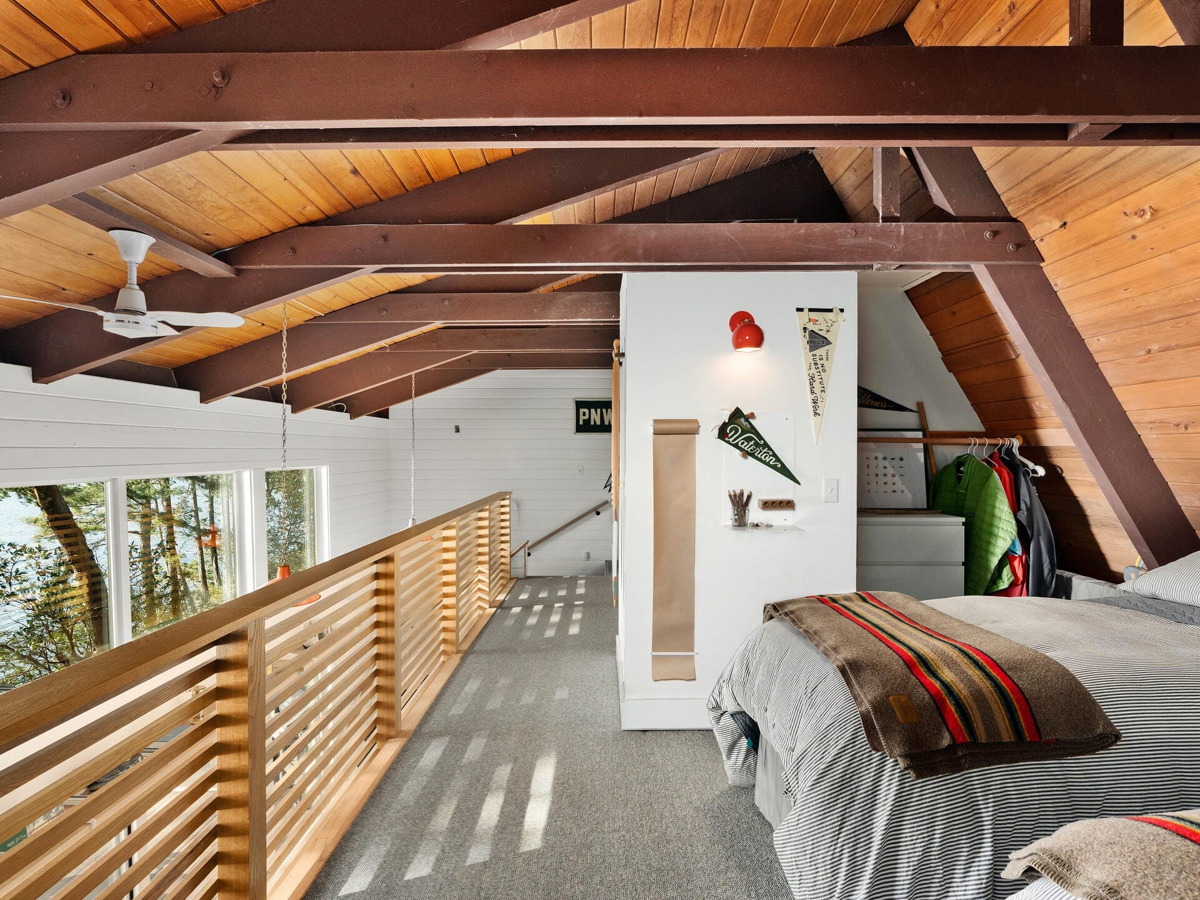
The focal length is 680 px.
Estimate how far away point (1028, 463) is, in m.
3.834
